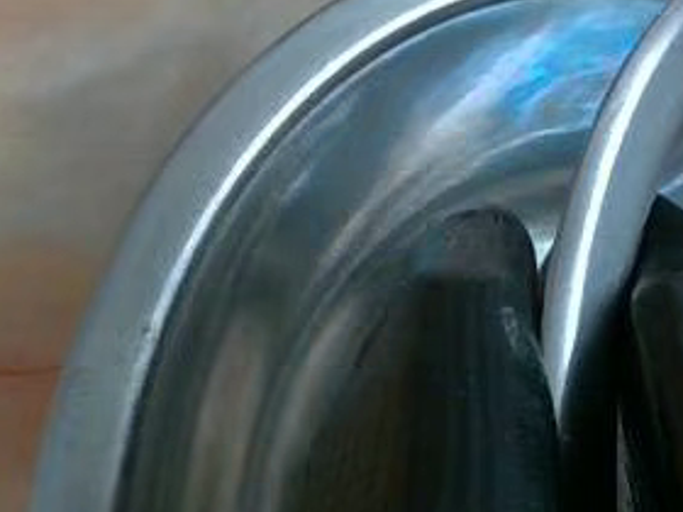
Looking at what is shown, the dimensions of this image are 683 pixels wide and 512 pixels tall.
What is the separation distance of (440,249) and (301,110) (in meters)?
0.051

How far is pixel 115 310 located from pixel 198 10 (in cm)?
7.8

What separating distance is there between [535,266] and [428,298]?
1.4cm

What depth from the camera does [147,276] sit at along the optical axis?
11.3cm

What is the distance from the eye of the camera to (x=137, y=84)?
0.166 metres

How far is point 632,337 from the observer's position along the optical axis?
0.073m

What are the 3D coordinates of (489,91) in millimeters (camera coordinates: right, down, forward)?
(21, -23, 139)

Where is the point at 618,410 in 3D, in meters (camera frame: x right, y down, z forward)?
(0.021, 0.012, 0.076)

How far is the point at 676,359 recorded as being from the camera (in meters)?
0.067

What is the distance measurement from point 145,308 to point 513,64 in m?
0.062

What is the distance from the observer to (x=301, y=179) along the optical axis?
0.134 metres

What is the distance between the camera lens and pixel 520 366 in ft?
0.217

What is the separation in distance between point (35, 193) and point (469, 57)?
0.068 m

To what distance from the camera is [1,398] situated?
0.469 ft

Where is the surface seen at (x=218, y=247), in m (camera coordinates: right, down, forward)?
(-0.014, -0.001, 0.120)

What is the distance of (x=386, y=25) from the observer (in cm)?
12.9

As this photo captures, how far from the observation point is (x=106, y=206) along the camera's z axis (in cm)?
15.7
